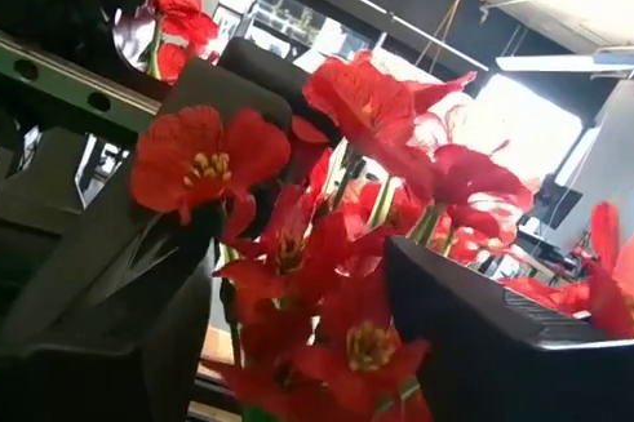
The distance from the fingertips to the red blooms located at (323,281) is 15 millimetres.
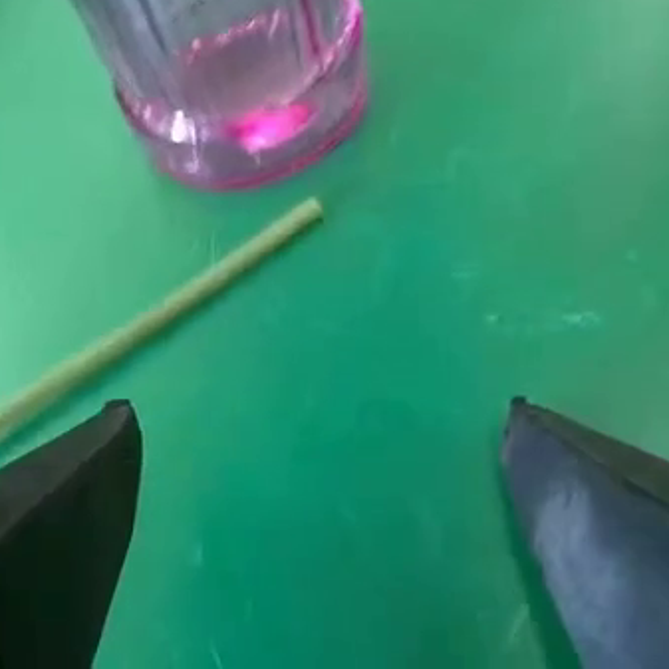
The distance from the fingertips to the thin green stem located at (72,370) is 64 millimetres.
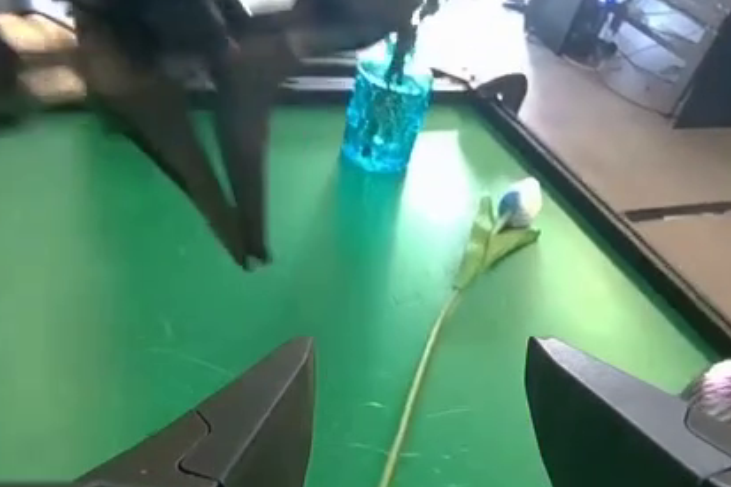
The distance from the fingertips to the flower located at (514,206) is 403 millimetres.
